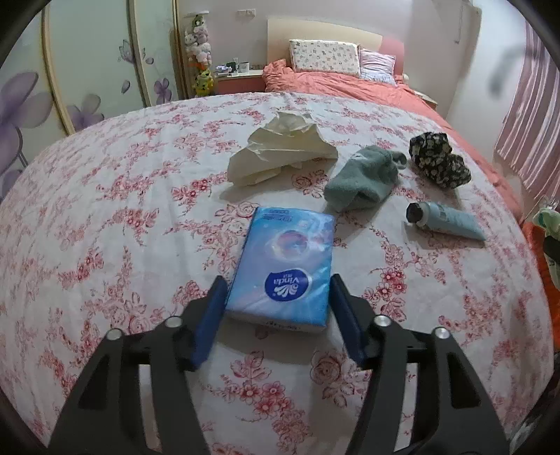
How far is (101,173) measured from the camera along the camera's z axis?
0.202 meters

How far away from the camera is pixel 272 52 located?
5.013 ft

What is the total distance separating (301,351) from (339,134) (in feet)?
0.807

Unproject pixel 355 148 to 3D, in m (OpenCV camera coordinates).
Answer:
(0.090, -0.094, 0.230)

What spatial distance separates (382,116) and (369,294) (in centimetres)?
33.5

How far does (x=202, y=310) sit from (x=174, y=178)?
151 millimetres

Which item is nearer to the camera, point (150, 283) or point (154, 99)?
point (150, 283)

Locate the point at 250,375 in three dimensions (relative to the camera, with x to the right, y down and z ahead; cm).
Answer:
(-1.5, 7.7, 9.4)

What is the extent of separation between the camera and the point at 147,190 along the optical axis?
0.178 meters

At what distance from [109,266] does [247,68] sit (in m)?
2.138

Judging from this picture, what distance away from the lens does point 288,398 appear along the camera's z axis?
0.086 meters

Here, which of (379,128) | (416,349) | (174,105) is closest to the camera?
(416,349)

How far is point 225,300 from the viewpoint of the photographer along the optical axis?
10.4cm

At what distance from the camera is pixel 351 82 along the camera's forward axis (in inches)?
55.86

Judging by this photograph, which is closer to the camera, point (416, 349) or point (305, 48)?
point (416, 349)

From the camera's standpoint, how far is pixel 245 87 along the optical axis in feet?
5.261

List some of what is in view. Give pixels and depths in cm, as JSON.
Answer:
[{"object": "flowered tablecloth", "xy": [105, 245], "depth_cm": 13.8}, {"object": "light blue tube", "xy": [445, 221], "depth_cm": 14.2}, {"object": "blue tissue pack", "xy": [280, 259], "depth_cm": 11.1}, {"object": "dark flowered cloth", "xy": [439, 159], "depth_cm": 17.7}, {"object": "grey-green sock", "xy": [364, 179], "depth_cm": 15.7}]

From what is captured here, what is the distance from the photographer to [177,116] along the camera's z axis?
0.292 m
